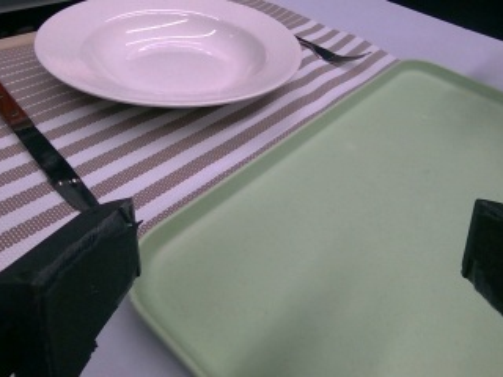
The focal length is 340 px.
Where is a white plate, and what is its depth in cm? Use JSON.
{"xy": [148, 52], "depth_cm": 32.1}
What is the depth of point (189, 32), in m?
0.347
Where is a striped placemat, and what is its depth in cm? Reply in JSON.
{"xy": [146, 153], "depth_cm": 23.8}
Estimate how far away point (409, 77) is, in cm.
36.4
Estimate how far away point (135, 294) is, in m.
0.161
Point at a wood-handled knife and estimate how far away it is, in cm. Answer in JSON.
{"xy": [65, 181], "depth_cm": 21.1}
